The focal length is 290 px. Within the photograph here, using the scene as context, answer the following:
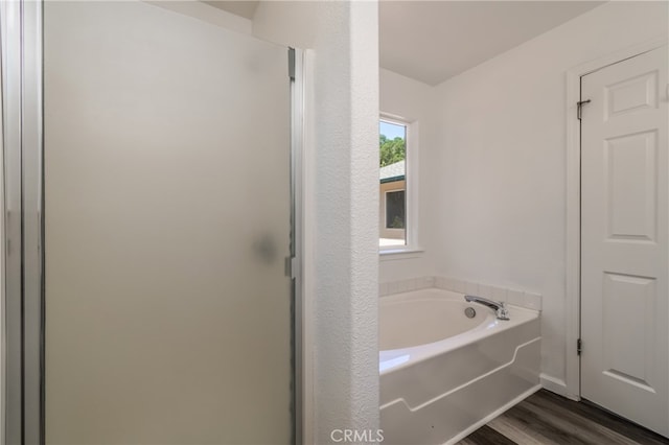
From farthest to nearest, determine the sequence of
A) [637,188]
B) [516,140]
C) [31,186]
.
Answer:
1. [516,140]
2. [637,188]
3. [31,186]

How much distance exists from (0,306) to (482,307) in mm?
2419

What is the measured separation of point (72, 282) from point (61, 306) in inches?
2.6

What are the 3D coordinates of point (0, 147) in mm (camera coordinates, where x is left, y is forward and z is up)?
(813, 706, 182)

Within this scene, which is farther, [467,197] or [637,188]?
[467,197]

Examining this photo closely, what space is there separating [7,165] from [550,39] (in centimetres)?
272

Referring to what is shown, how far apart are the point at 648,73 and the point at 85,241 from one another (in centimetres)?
254

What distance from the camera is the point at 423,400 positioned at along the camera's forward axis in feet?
4.51

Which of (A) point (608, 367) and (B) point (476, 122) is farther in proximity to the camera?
(B) point (476, 122)

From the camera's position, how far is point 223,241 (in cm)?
95

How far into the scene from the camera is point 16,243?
723 millimetres

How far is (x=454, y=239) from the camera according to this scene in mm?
2523

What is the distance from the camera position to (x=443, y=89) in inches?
101

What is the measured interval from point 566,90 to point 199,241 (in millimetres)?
2270

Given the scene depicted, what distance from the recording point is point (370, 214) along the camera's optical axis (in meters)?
0.90

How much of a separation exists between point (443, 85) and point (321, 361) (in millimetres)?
2515

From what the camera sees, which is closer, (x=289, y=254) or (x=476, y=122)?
(x=289, y=254)

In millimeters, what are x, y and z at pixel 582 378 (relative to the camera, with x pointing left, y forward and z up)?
(-1506, 1760, -948)

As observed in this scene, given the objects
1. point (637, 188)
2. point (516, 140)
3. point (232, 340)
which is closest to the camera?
point (232, 340)

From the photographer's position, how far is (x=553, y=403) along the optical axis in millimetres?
1753

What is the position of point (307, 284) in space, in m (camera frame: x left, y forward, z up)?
(0.10, 1.09, -0.23)

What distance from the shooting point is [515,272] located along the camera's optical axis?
83.0 inches

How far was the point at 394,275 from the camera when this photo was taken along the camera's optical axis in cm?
246
